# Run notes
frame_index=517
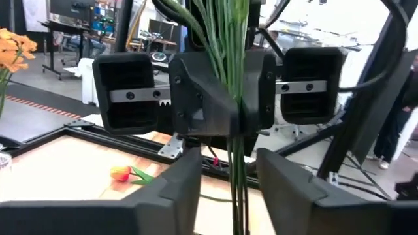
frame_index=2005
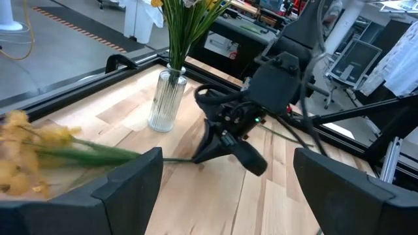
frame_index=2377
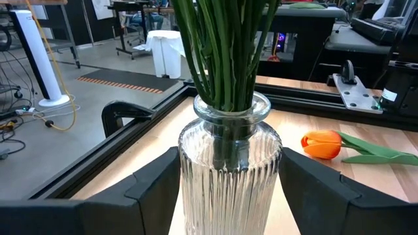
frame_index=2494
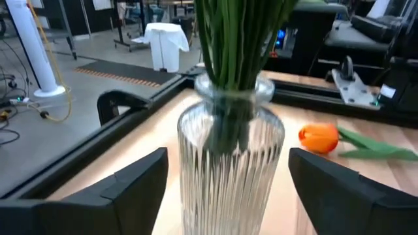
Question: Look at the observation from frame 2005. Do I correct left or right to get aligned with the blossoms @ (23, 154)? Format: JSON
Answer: {"answer": "left"}

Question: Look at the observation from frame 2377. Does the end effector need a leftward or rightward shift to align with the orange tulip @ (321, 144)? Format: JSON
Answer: {"answer": "right"}

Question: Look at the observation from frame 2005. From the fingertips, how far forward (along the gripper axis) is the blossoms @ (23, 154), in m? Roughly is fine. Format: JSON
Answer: {"answer_m": 0.14}

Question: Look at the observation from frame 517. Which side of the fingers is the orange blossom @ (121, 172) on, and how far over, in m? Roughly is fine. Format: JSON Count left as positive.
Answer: {"left_m": 0.21}

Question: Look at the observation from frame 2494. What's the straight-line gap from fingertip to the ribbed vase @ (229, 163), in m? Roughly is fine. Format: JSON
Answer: {"answer_m": 0.02}

